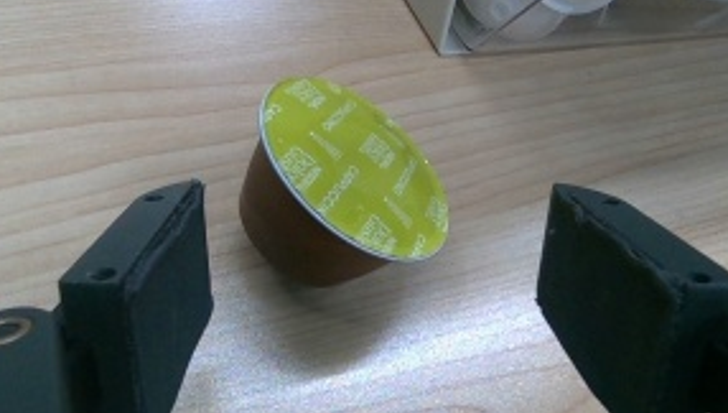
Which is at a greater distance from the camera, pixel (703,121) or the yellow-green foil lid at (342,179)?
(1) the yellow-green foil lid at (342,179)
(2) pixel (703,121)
2
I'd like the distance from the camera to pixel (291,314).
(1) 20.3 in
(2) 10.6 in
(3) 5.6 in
3
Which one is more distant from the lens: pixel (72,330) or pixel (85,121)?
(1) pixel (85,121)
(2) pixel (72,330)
1
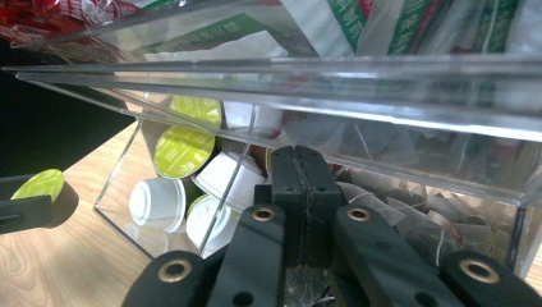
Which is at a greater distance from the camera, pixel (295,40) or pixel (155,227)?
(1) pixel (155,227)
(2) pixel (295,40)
1
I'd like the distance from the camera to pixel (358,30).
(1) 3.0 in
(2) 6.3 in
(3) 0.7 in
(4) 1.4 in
1
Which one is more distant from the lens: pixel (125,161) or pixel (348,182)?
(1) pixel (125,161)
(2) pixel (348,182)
1
